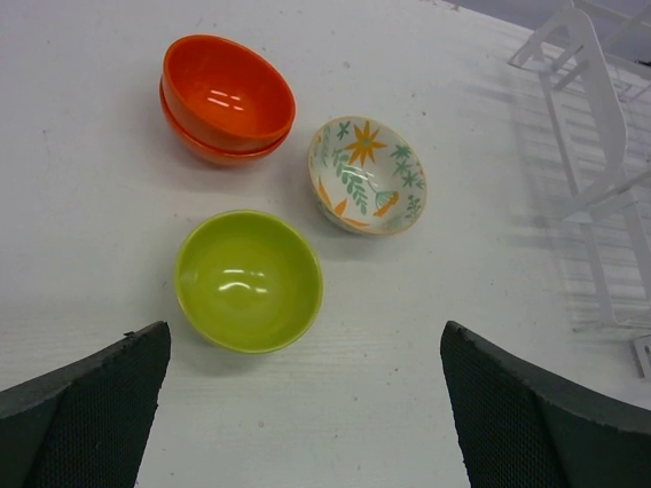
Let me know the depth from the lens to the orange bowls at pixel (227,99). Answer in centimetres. 40.3
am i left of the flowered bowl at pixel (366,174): yep
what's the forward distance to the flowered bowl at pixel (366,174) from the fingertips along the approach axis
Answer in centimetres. 30.4
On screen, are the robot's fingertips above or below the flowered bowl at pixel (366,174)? below
